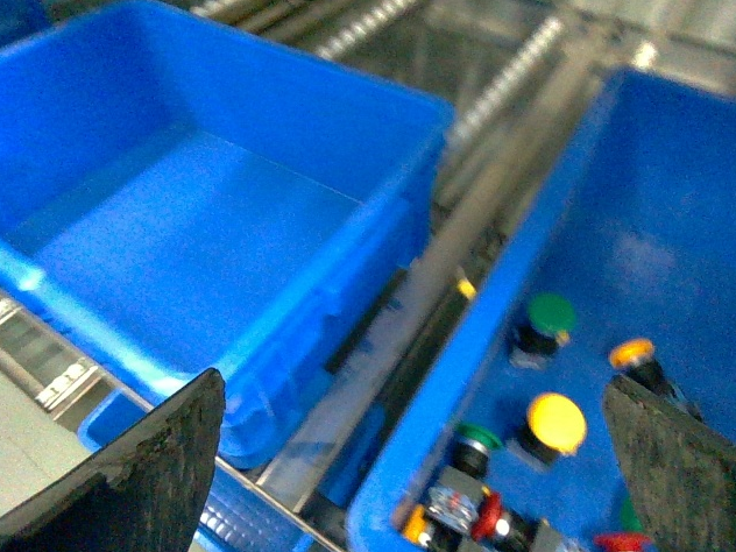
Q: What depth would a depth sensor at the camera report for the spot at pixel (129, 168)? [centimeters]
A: about 58.3 cm
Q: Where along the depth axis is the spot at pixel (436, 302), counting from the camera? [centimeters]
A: about 42.9 cm
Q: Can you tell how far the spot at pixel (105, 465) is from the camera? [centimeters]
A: about 6.8 cm
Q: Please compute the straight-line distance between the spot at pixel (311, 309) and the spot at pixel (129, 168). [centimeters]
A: about 42.0 cm
